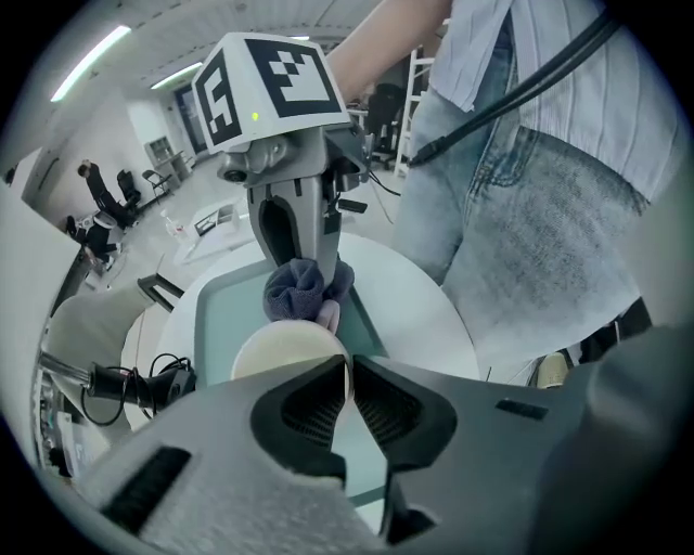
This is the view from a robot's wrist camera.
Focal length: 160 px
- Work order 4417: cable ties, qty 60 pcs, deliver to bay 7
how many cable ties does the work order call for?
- The work order calls for 60 pcs of cable ties.
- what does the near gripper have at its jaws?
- The edge of a round cream object
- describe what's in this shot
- A fisheye view from a gripper at a round cream object over a teal tray, with a second gripper carrying a marker cube at a bunched grey-blue cloth, and a person in jeans standing beside the table.
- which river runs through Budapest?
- The Danube
- What distance is the point located at (285,350) from the camera at? (in cm)
- 12.4cm
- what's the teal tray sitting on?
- A round white table
